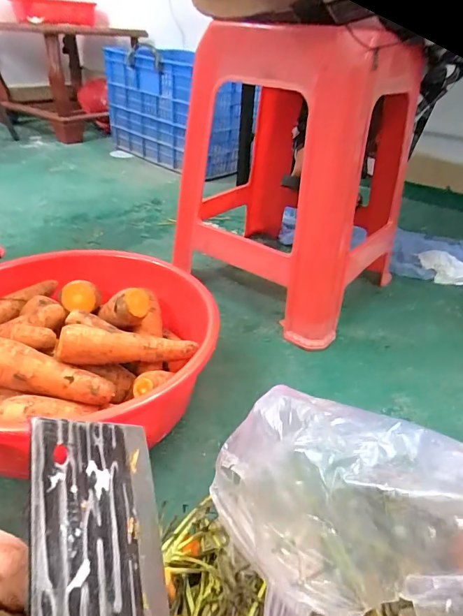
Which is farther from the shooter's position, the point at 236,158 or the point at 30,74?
the point at 30,74

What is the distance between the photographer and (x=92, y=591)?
188 mm

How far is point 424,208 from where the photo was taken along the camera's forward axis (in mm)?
1325

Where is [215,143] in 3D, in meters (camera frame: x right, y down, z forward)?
(-0.058, -0.606, 1.510)

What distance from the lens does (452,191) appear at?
1.326m

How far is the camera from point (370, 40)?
21.68 inches

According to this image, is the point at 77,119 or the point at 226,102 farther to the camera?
the point at 77,119

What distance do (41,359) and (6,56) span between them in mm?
2200

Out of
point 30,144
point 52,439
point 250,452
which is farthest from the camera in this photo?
point 30,144

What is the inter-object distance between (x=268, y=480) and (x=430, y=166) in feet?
4.140

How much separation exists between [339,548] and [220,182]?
1.391 m

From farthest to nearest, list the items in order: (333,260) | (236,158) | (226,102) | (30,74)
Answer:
(30,74) > (236,158) > (226,102) > (333,260)

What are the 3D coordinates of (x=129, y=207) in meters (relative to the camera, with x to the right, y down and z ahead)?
(-0.300, -0.296, 1.209)

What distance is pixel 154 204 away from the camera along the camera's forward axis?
1227 millimetres

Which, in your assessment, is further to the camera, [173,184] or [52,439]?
[173,184]

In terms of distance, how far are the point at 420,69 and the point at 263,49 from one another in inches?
10.19

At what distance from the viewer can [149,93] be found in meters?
1.480

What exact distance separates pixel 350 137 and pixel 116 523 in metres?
0.610

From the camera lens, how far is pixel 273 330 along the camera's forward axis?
2.465 feet

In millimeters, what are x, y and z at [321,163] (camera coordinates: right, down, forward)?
(151, -243, 690)

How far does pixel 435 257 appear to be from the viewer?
955mm

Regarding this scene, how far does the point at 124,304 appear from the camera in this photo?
1.766ft

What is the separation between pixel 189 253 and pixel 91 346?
0.394 m
